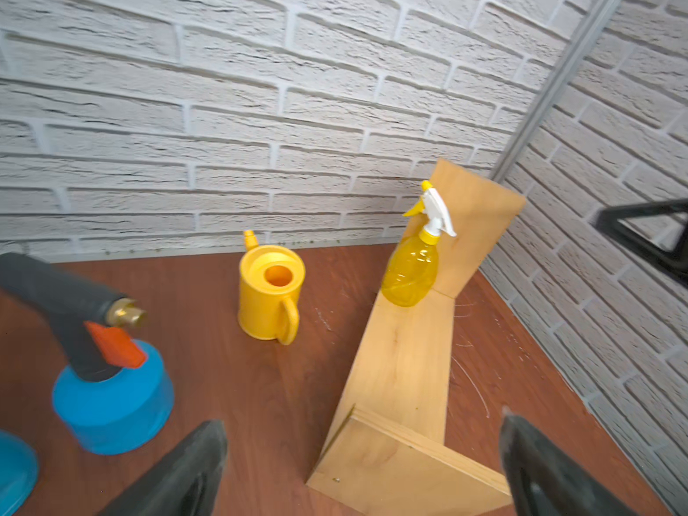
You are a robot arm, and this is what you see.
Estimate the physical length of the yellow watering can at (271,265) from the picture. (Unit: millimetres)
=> roughly 147 millimetres
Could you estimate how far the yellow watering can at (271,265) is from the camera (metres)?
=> roughly 0.449 metres
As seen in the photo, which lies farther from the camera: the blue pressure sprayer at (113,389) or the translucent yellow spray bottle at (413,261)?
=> the translucent yellow spray bottle
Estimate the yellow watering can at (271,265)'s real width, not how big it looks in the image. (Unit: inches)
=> roughly 3.4 inches
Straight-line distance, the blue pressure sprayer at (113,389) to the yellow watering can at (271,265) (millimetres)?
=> roughly 221 millimetres
